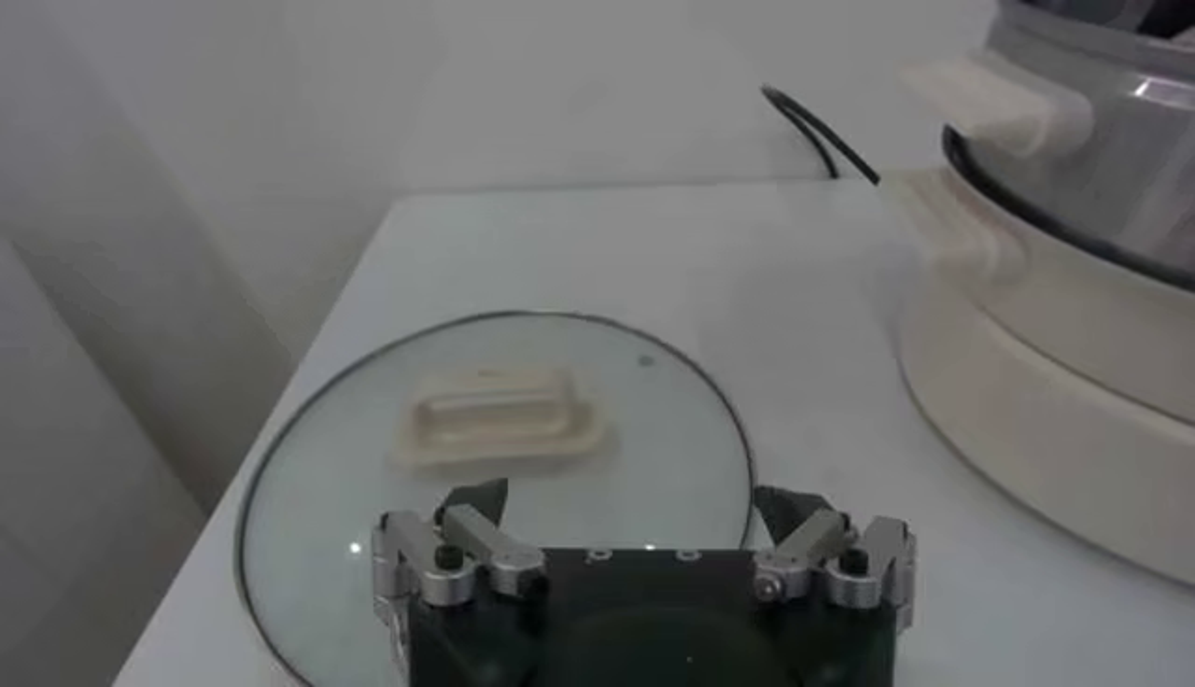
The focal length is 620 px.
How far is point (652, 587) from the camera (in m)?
0.145
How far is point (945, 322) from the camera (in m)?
0.334
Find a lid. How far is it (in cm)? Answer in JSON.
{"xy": [654, 490], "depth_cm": 32.8}
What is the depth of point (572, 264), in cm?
51.7
